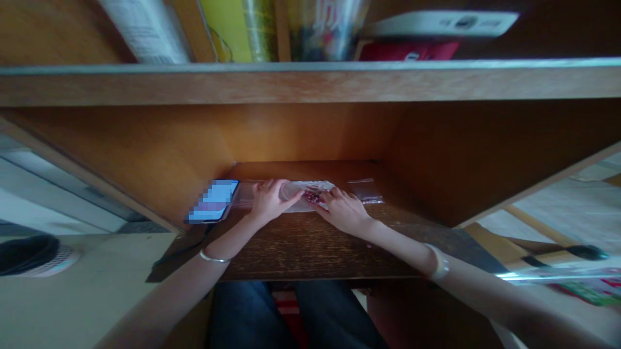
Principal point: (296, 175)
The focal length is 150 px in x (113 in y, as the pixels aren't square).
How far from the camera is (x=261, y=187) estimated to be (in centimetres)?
35.2

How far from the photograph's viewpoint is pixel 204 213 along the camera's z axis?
0.340 meters

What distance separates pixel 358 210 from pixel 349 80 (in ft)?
0.848

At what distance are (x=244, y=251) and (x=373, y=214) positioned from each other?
300 millimetres

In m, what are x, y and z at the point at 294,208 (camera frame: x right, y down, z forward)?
(-0.005, 0.109, 0.382)

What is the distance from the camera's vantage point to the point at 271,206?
0.310 m

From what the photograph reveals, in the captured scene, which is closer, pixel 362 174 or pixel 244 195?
pixel 244 195

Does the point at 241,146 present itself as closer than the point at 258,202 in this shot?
No

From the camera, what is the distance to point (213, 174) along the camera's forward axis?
0.453 metres

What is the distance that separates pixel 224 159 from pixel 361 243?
0.476m

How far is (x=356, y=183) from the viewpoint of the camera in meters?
0.446

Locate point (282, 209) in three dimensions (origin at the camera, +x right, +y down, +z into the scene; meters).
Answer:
(-0.029, 0.093, 0.321)

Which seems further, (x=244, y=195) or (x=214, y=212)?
(x=244, y=195)

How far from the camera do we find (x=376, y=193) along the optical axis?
0.419 m

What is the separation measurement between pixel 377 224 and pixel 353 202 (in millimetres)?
61

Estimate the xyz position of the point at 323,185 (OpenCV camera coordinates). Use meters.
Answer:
(0.081, 0.038, 0.462)

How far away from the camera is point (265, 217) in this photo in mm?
305

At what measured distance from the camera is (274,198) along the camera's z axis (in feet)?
1.038

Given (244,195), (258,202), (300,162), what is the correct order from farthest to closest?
(300,162)
(244,195)
(258,202)

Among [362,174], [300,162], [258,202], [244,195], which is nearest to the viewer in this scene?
[258,202]

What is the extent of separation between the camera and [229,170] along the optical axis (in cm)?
52.8

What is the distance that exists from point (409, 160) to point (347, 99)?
0.516 m

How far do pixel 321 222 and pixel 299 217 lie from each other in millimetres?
52
